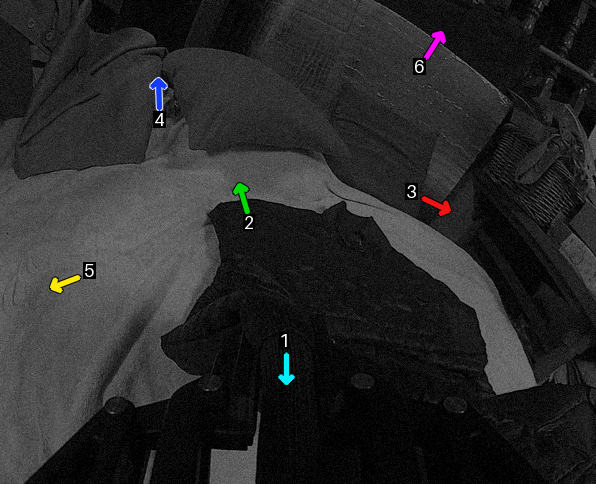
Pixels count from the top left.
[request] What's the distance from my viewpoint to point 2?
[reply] 614 mm.
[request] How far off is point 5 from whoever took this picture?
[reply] 261 mm.
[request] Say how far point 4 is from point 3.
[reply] 1234 mm.
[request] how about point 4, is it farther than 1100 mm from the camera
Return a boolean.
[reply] False
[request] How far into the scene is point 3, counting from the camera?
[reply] 1264 mm.
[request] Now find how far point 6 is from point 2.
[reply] 918 mm.
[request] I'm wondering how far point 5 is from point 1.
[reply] 328 mm.
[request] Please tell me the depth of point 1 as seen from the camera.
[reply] 81 mm.
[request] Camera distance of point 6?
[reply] 816 mm.
